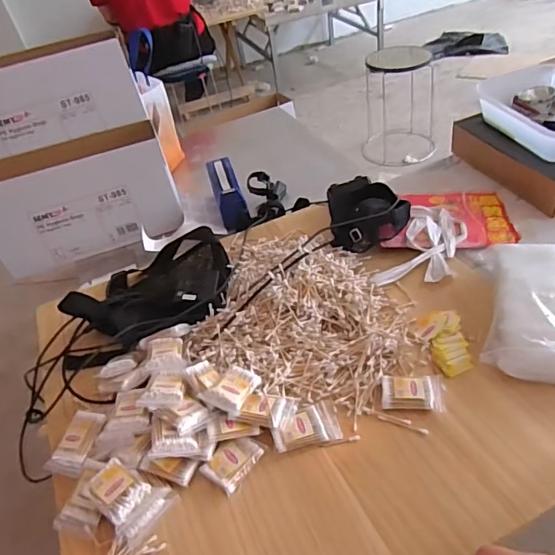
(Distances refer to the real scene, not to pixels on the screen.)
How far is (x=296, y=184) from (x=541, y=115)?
2.013ft

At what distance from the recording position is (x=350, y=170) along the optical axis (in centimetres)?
132.6

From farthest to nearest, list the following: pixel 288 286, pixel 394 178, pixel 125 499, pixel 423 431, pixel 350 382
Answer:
pixel 394 178
pixel 288 286
pixel 350 382
pixel 423 431
pixel 125 499

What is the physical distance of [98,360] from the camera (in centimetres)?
80.4

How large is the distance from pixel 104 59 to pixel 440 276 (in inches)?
33.66

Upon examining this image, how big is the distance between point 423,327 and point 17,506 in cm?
113.9

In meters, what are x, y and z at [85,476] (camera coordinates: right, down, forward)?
(-0.256, 0.268, 0.658)

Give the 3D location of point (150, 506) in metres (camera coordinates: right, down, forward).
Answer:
(-0.159, 0.291, 0.616)

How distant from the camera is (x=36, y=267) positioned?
119.8cm

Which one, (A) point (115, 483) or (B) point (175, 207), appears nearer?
(A) point (115, 483)

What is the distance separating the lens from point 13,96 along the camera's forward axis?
109.9 centimetres

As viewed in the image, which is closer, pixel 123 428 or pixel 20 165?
pixel 123 428

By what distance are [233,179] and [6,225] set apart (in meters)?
0.524

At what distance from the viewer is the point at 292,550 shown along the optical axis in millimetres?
579

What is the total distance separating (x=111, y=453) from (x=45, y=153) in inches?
31.43

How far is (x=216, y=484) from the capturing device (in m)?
0.651

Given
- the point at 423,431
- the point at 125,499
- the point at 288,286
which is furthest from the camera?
the point at 288,286

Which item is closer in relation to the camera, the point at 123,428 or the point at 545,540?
the point at 123,428

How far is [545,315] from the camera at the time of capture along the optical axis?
28.21 inches

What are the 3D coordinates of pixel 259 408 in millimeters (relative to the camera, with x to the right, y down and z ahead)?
(-25, 192, 703)

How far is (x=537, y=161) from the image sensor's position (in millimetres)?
1005

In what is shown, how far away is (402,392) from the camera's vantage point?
0.706 meters

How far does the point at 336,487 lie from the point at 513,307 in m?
0.377
